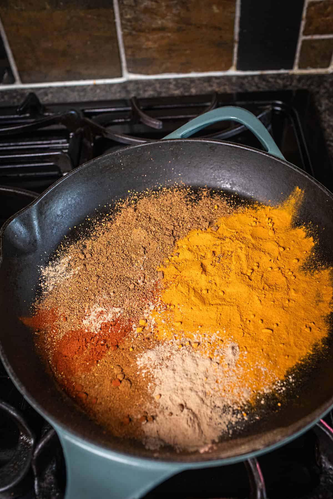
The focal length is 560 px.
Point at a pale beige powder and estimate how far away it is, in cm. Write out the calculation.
Pixel: (191, 396)
Endpoints: (176, 344), (201, 447)
Size in the image = sqrt((201 - 176)^2 + (447 - 344)^2) = 106 px
True size ≈ 7.1 cm
Depth = focal length * true size / size in the image = 560 * 7.1 / 106 = 37.5 cm
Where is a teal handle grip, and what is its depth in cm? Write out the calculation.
Pixel: (227, 117)
Endpoints: (164, 137), (269, 132)
Size in the image = sqrt((269 - 164)^2 + (137 - 132)^2) = 105 px
True size ≈ 9.4 cm
Depth = focal length * true size / size in the image = 560 * 9.4 / 105 = 50.1 cm
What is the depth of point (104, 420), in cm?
36.9
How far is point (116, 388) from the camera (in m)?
0.383
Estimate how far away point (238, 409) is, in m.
0.373
